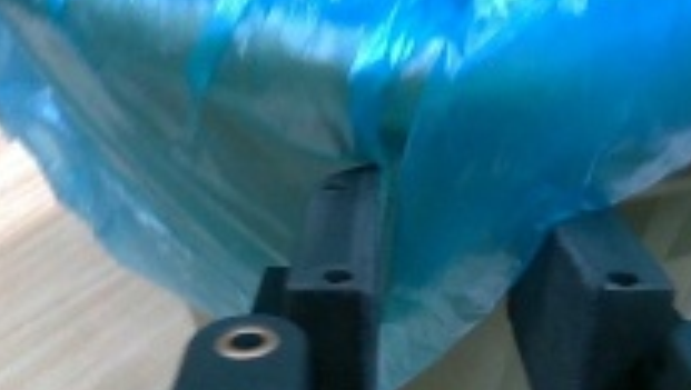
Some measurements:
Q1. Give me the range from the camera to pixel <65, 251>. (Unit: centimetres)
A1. About 34.5 centimetres

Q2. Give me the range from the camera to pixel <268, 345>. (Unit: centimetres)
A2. About 7.1 centimetres

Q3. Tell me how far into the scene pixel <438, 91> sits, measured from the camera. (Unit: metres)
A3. About 0.092 metres

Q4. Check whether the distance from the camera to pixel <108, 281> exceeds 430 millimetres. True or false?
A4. False

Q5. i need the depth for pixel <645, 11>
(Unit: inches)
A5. About 3.9 inches

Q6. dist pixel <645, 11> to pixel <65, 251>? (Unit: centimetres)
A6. About 30.5 centimetres

